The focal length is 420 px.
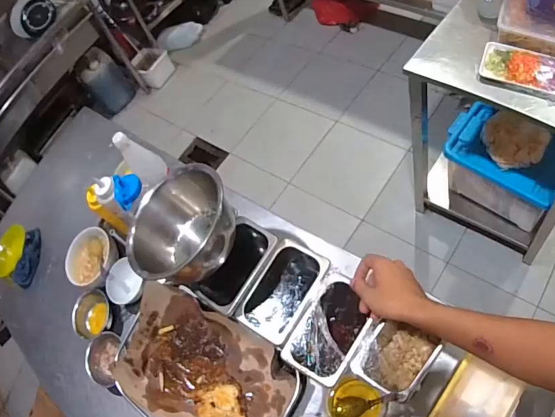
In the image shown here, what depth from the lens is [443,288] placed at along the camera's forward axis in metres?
1.40

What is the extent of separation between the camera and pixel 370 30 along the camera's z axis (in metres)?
2.08

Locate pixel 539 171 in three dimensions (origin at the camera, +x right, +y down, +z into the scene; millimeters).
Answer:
(819, -122, 1122)

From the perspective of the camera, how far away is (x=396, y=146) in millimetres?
1717

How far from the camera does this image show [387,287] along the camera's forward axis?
53.8 centimetres

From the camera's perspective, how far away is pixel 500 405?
0.50m

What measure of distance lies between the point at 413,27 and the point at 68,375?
219.4 centimetres

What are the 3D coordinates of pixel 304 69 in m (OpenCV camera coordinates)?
(0.123, -0.723, 2.086)

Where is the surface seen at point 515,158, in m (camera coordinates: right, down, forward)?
(0.704, -0.154, 1.092)

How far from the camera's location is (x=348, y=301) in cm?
72.5

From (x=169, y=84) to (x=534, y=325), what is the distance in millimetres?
2324

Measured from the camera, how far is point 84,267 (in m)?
0.91

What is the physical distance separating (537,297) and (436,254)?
1.382 feet

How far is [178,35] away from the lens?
2.31 m

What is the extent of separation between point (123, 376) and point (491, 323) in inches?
26.47

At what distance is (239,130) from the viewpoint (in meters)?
2.02
